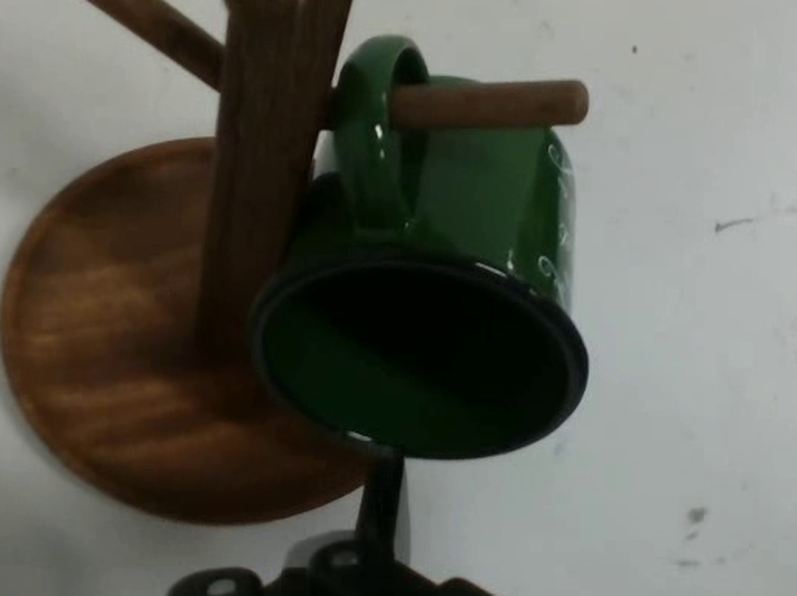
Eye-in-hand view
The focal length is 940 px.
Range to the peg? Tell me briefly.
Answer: 8.3 inches from the camera.
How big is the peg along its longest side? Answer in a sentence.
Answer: It's about 1.8 inches long.
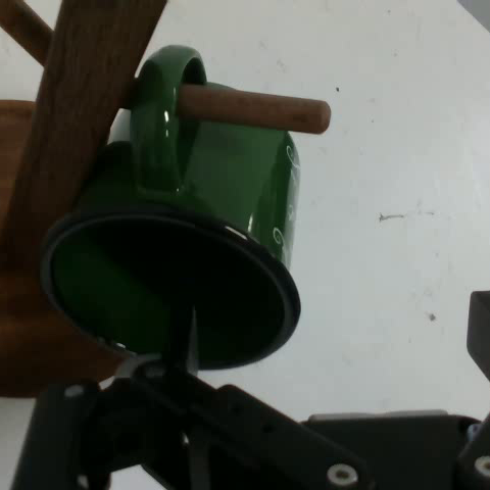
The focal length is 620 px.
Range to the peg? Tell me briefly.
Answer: 7.0 inches from the camera.
